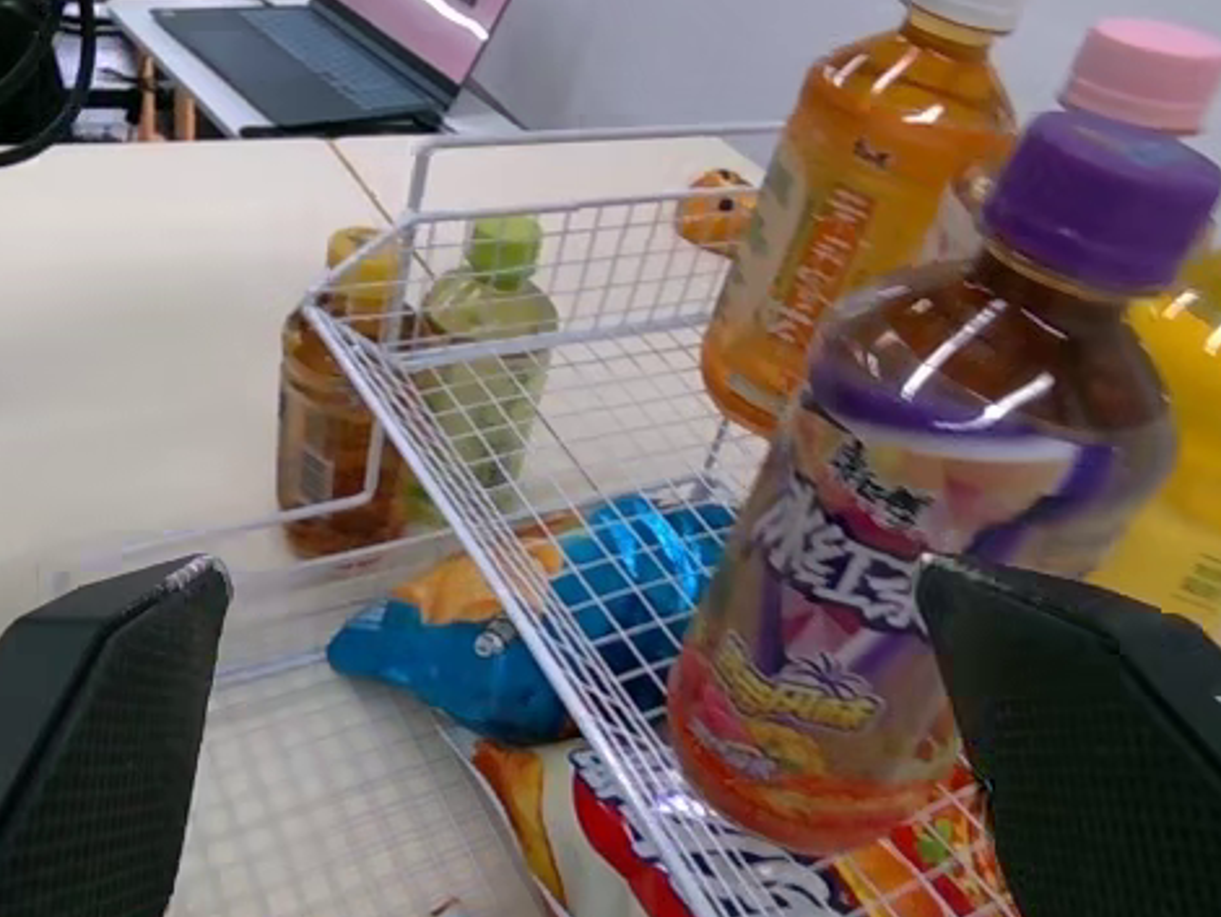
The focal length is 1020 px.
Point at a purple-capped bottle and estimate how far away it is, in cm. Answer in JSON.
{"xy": [983, 416], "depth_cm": 15.7}
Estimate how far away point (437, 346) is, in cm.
34.3
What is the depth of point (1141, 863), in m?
0.069
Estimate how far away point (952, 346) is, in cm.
16.3
